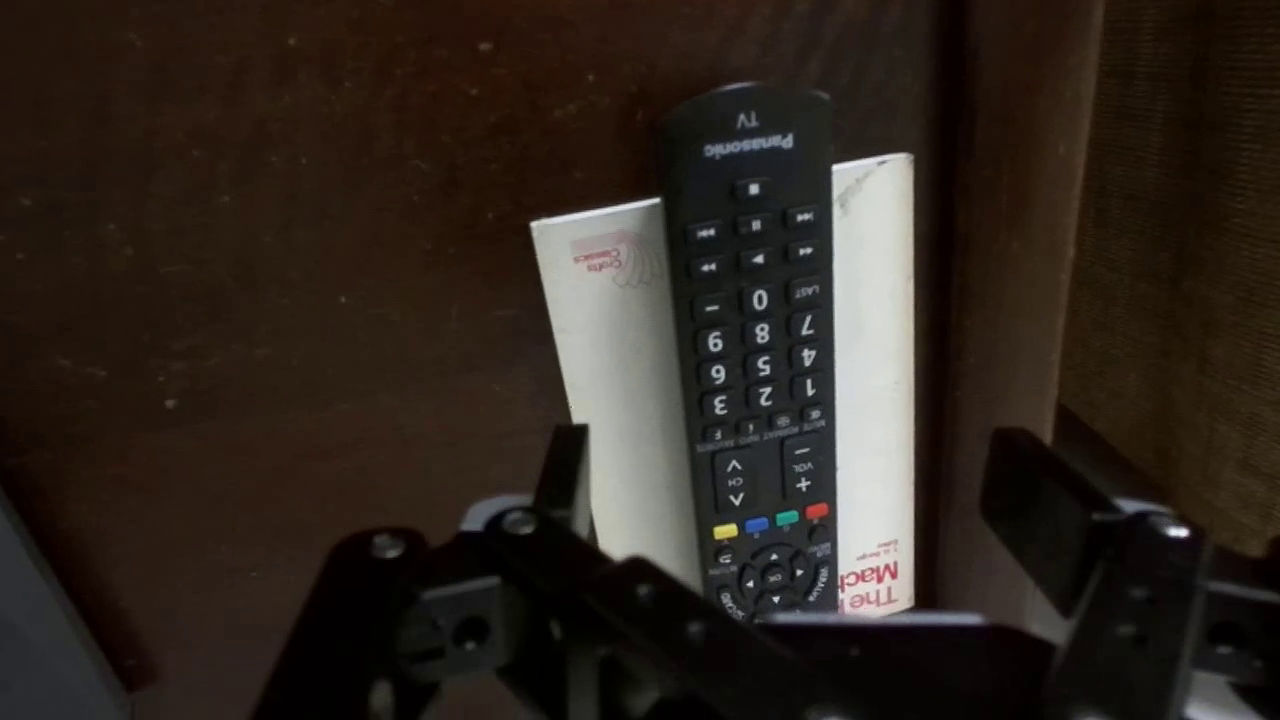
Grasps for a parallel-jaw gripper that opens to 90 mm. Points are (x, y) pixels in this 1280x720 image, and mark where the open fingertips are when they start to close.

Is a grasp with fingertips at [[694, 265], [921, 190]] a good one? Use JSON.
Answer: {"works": false, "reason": "finger_hits_object"}

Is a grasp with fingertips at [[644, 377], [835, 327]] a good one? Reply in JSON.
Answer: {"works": true}

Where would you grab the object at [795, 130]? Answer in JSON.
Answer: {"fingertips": [[635, 387], [842, 348]]}

